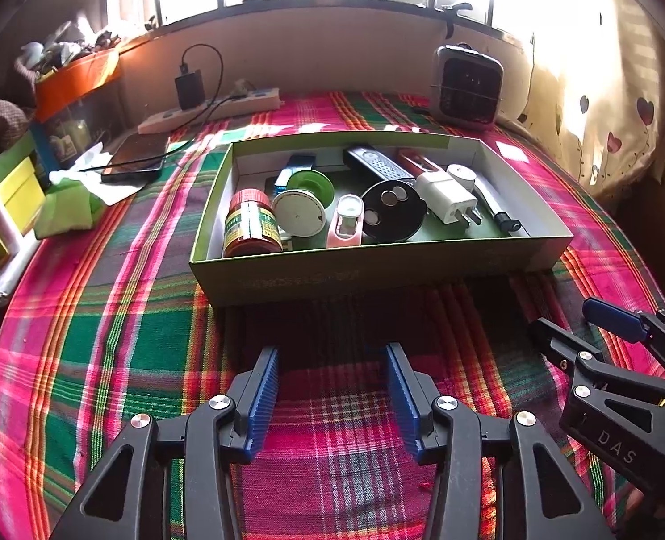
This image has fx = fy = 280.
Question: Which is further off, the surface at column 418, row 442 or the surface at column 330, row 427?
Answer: The surface at column 330, row 427

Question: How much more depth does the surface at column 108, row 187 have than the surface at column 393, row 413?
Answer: 9.3 cm

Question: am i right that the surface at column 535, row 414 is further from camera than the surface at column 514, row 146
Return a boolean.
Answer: False

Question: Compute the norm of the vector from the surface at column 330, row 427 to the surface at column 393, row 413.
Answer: 2.8 cm

